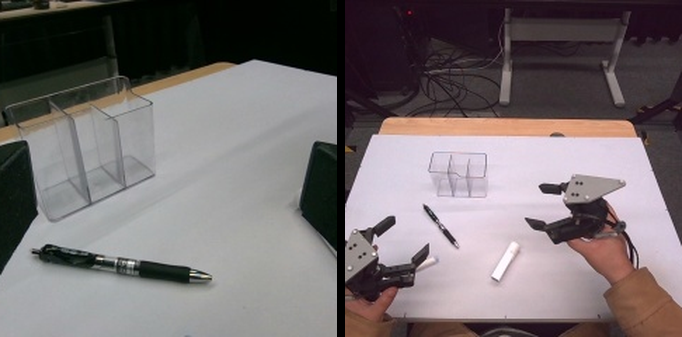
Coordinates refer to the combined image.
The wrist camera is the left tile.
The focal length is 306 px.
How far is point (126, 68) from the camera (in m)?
2.618
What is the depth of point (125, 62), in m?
2.589
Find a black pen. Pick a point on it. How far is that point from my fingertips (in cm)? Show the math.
Where the fingertips would meet: at (174, 174), depth ~ 11.2 cm
Black pen: at (121, 266), depth ~ 23.8 cm
Ahead = object depth - fingertip depth = 23.8 - 11.2 = 12.6 cm
Right of the fingertips ~ -3.0 cm
Down from the fingertips ~ 7.4 cm
Distance = sqrt(ahead**2 + right**2 + down**2) = sqrt(12.6**2 + (-3.0)**2 + 7.4**2) = 14.9 cm
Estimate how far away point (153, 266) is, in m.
0.234
